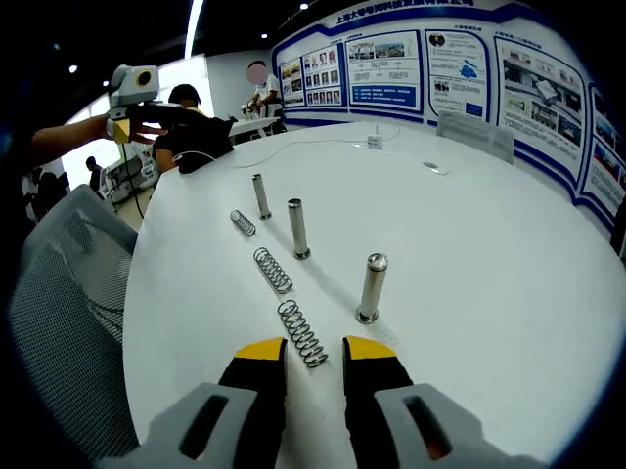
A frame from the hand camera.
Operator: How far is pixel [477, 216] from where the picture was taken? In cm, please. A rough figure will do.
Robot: The depth is 23 cm.
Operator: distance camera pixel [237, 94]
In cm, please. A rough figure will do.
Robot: The depth is 339 cm.
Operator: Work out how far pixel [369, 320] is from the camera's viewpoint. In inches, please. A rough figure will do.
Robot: It's 5 in away.
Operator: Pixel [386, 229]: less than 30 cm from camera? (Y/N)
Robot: Y.
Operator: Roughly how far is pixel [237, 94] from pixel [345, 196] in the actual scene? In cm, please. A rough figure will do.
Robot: It's about 475 cm.
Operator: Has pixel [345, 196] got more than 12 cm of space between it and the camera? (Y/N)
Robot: Y.
